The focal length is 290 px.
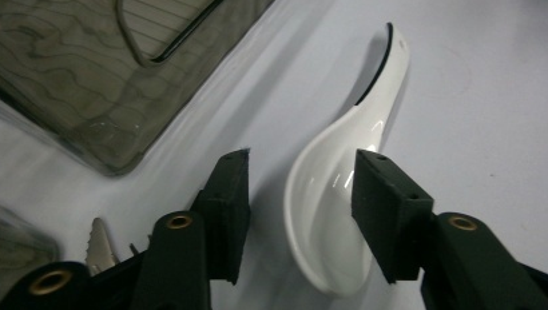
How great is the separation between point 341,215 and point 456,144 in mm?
71

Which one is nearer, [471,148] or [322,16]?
[471,148]

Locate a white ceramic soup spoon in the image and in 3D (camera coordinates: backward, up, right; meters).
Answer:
(334, 195), at (-0.098, -0.014, 0.021)

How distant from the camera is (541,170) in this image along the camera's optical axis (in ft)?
0.398

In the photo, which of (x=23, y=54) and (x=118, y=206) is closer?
(x=23, y=54)

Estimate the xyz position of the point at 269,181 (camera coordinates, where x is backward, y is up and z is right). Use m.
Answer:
(-0.114, -0.010, -0.002)

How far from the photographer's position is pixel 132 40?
0.093 metres

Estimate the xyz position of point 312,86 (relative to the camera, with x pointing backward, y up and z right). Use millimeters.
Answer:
(-141, 34, 19)

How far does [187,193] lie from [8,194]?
0.071 metres

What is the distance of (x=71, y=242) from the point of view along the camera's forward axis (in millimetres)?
107

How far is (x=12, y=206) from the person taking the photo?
11.3 cm

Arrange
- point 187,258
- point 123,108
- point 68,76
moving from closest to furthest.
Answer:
point 187,258 < point 68,76 < point 123,108

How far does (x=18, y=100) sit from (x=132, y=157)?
4.5 centimetres

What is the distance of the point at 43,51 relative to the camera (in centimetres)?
7.2

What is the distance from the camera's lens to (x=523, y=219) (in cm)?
11.2

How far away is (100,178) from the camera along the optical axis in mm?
119

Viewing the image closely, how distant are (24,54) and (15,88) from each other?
11 mm

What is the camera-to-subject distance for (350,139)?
0.359 ft
